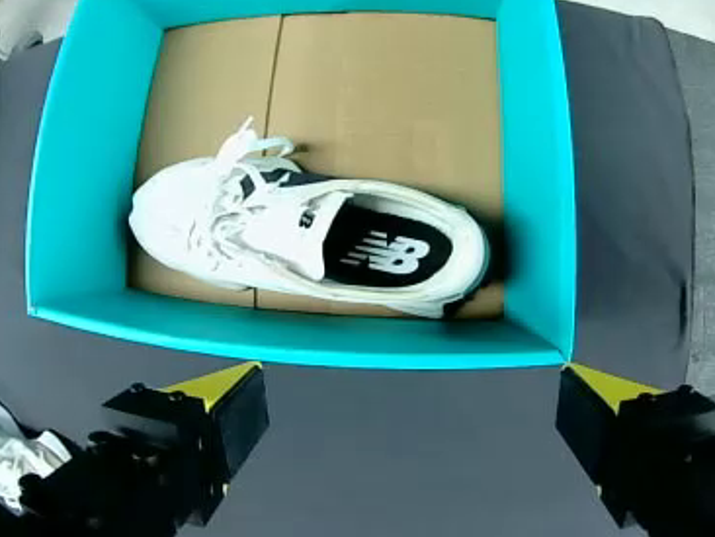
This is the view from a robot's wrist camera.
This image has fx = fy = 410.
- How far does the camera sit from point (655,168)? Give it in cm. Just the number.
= 31.2
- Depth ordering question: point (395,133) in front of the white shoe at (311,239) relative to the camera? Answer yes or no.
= no
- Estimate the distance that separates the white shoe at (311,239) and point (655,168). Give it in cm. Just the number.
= 33.1
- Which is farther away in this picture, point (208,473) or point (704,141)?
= point (704,141)
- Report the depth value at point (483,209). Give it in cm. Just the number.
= 33.0
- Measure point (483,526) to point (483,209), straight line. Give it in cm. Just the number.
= 31.0
